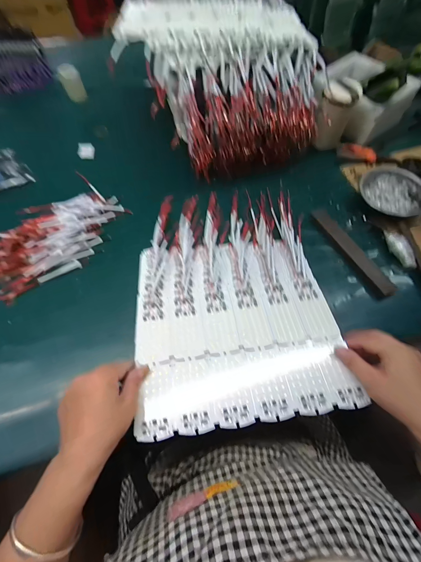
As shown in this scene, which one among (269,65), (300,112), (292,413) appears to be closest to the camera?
(292,413)

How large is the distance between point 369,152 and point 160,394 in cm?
67.5

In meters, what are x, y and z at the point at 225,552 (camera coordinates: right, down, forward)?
(0.011, 0.198, 0.190)

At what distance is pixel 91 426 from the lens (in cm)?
27.3

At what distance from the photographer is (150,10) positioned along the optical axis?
0.556 m

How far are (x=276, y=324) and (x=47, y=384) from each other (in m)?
0.359

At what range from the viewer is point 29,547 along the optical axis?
23.0 cm

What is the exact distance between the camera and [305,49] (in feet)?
1.610

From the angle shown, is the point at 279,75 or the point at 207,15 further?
the point at 207,15

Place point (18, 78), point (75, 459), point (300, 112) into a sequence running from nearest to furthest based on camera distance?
1. point (75, 459)
2. point (300, 112)
3. point (18, 78)

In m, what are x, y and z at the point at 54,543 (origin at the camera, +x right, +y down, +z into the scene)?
(-0.139, 0.234, 0.233)

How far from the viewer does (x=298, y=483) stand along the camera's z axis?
0.254 meters

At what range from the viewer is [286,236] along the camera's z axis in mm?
500

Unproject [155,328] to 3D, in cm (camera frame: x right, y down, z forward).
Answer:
(-8.4, 7.2, 39.5)

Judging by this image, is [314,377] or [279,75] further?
[279,75]

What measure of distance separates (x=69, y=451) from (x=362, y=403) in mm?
344

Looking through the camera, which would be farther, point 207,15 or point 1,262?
point 207,15

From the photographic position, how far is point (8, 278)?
1.556 ft

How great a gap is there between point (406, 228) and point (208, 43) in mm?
515

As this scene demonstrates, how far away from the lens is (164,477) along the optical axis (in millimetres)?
370

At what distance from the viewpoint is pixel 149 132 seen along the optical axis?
2.197 feet

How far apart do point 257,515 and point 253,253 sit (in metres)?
0.368

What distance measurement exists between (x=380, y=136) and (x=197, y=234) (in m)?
0.529
